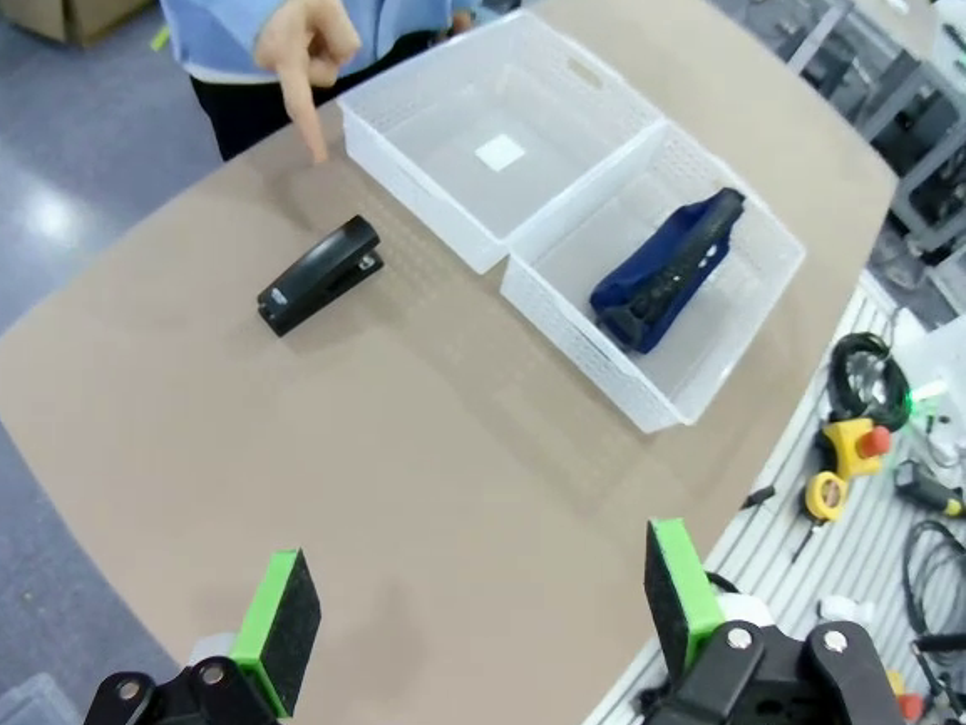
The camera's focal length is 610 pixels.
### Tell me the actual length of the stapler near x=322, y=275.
Around 11.8 cm long.

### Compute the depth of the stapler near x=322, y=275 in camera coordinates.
It's about 48.6 cm away.

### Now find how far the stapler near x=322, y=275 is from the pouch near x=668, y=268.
Just about 29.4 cm.

